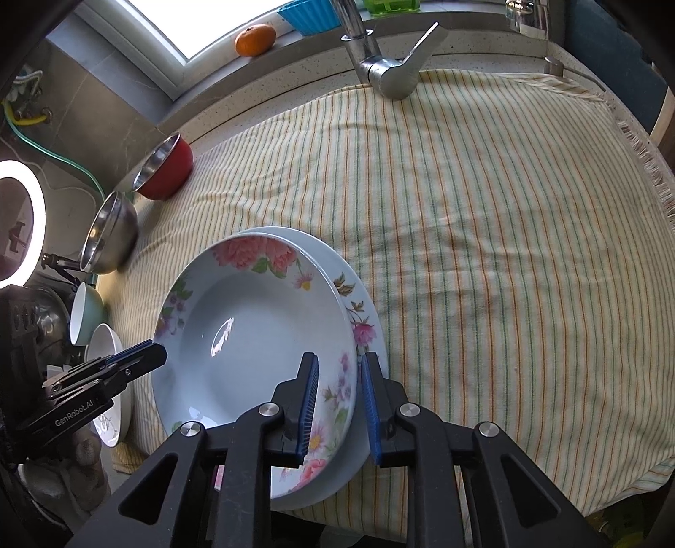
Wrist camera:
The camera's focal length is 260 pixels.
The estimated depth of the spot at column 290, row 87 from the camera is 34.5 centimeters.
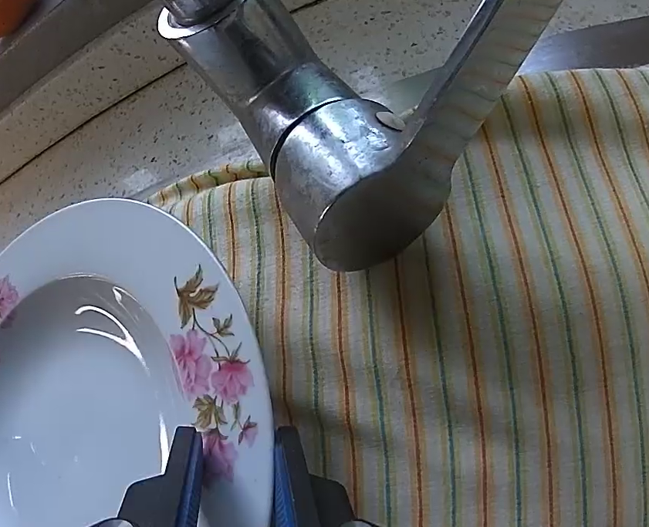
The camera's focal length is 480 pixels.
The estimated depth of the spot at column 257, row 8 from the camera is 12.0 centimeters.
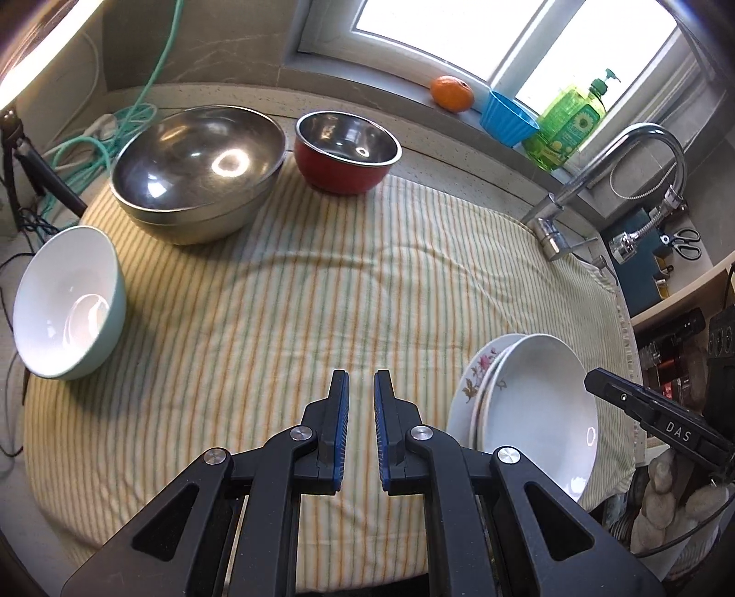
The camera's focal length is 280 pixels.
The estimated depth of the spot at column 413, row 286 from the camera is 25.6 centimeters.
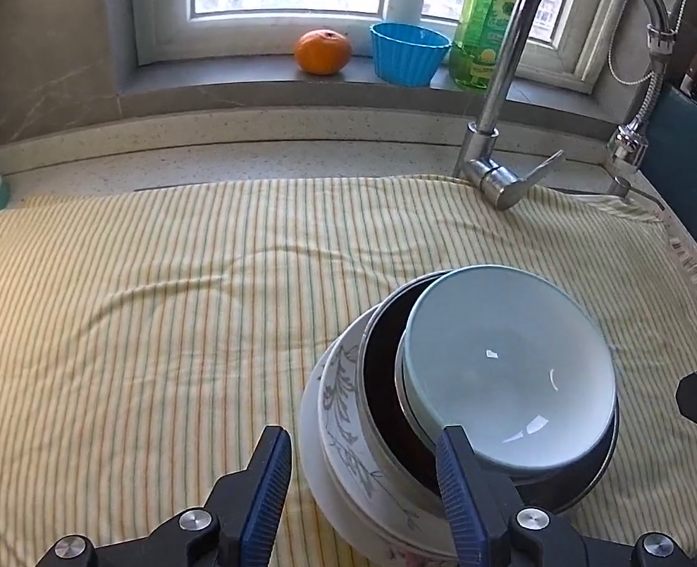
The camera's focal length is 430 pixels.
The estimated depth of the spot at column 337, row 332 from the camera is 33.1 centimeters.
